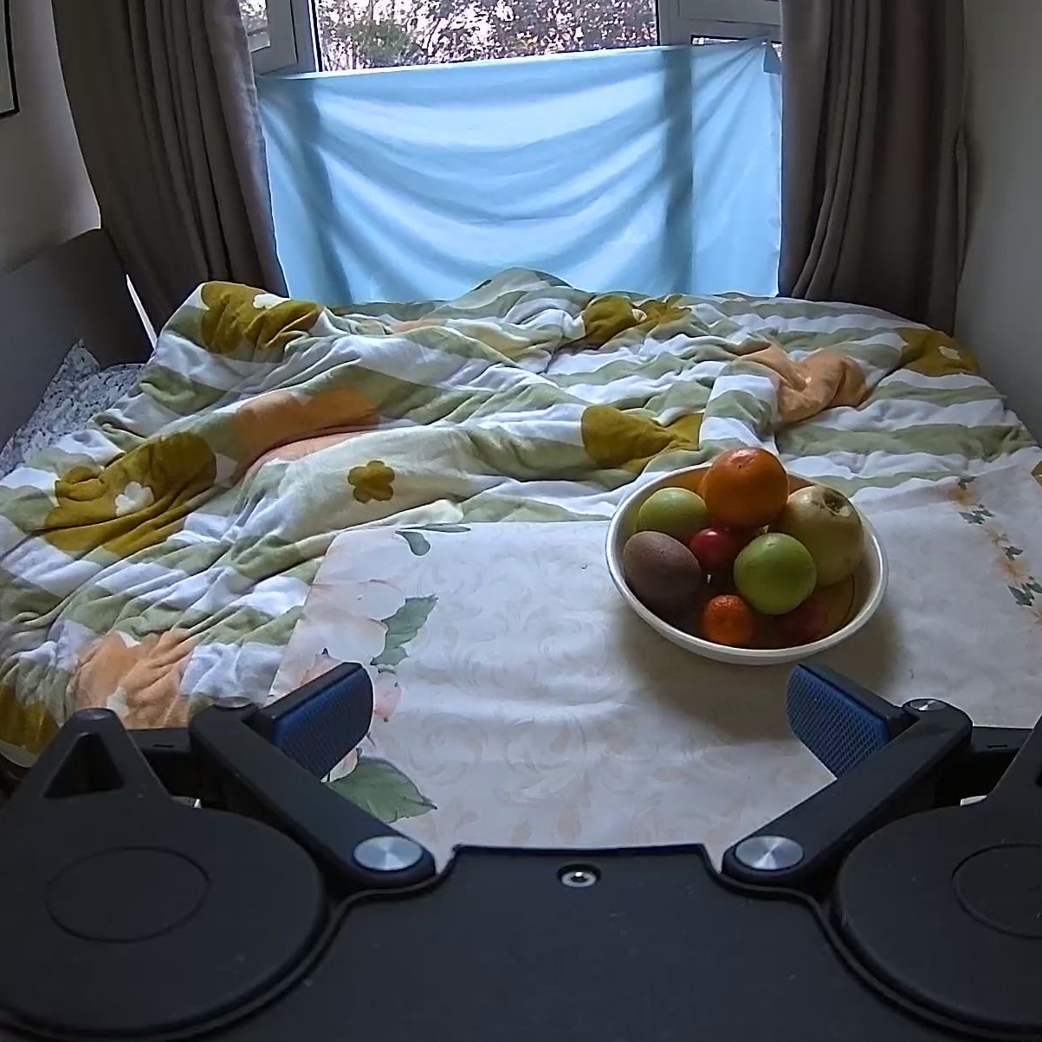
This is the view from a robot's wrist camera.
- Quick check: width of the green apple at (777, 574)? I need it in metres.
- about 0.049 meters
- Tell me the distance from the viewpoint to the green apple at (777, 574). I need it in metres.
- about 0.379 meters
